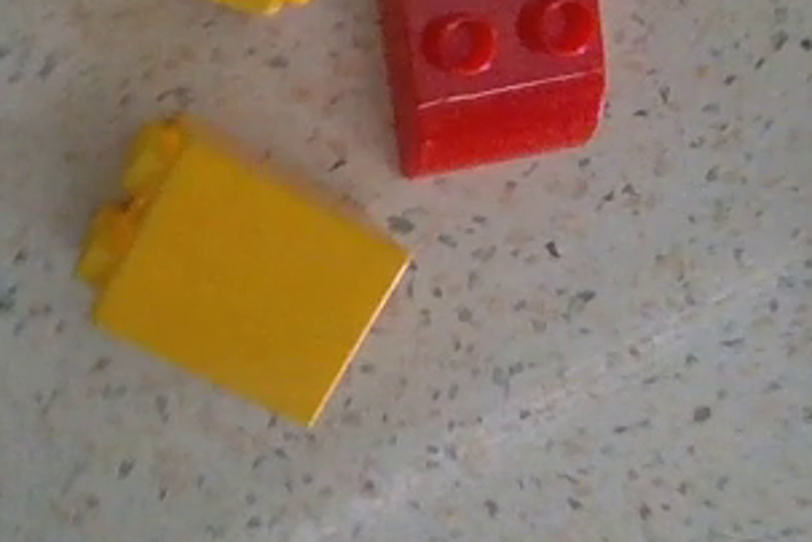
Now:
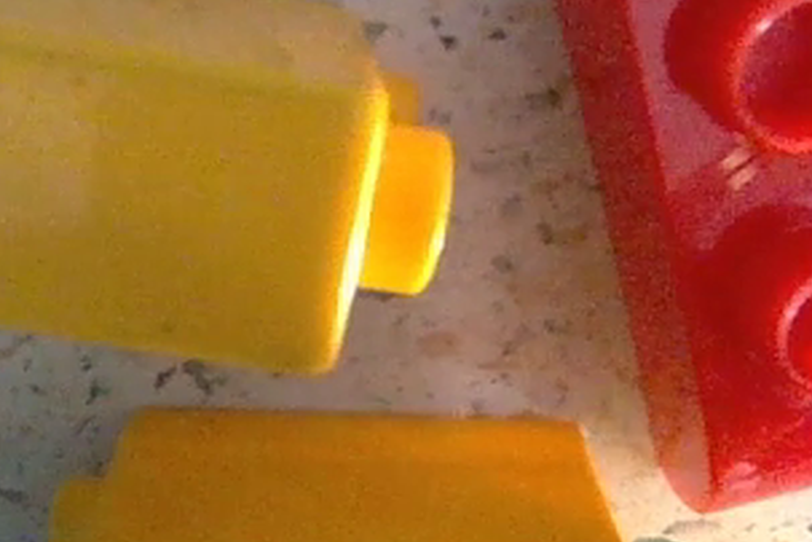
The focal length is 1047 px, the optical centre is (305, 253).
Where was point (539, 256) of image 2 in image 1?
[350, 51]
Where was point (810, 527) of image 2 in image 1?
[473, 218]
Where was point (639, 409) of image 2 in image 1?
[392, 140]
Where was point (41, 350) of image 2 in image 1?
[103, 73]
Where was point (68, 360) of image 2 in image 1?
[115, 80]
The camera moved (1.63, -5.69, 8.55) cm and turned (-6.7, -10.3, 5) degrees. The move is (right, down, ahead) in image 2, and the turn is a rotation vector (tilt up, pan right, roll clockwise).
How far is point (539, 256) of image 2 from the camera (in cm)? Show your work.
In image 1: (350, 51)
Lens distortion: small
Without the rotation = (350, 51) rotated by (6.7, 10.3, -5) degrees = (522, -98)
Parallax in y = -98 - 256 = -354 px
Pixels from centre = -98 - 253 = -351 px
Depth = (focal length * move down - pixels from centre * move ahead) / parallax = (1047 * (-5.69) - (-351) * 8.55) / (-354) = (-5957.43 - (-3001.05)) / (-354) = -2956.38 / (-354) = 8.4 cm
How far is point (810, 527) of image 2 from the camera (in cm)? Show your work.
In image 1: (473, 218)
Lens distortion: small
Without the rotation = (473, 218) rotated by (6.7, 10.3, -5) degrees = (668, 66)
Parallax in y = 66 - 527 = -461 px
Pixels from centre = 66 - 253 = -187 px
Depth = (focal length * move down - pixels from centre * move ahead) / parallax = (1047 * (-5.69) - (-187) * 8.55) / (-461) = (-5957.43 - (-1598.85)) / (-461) = -4358.58 / (-461) = 9.5 cm
